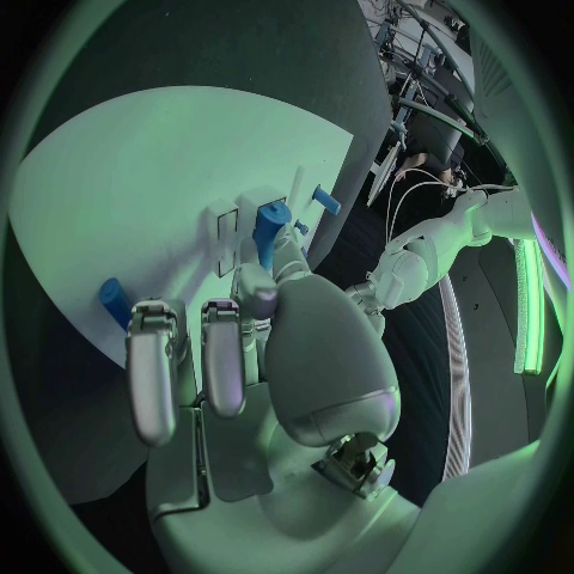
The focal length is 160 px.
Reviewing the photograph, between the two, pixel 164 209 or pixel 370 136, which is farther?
pixel 370 136

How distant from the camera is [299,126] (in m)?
0.126

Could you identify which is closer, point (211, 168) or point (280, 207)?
point (211, 168)

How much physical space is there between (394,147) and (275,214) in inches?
66.16

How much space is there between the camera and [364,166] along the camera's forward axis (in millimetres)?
423

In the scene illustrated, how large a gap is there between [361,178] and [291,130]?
0.500 meters

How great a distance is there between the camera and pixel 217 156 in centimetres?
8.7

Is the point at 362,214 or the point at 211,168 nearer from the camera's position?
the point at 211,168

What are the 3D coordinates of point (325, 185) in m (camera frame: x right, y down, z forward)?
(0.075, -0.137, 0.249)

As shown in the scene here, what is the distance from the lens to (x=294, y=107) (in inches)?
4.25

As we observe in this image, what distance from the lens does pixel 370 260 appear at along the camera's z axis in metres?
1.580

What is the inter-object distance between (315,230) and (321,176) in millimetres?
146

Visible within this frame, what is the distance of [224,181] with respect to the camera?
0.337 feet

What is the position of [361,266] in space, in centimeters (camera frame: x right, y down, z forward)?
(81.4, -16.5, 152.3)

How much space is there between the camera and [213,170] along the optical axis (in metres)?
0.091

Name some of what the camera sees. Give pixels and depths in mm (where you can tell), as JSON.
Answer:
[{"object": "blue peg", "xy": [114, 298]}, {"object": "board", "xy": [162, 179], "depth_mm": 67}]

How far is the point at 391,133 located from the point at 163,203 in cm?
176.2

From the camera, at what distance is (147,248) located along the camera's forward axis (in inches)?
3.12
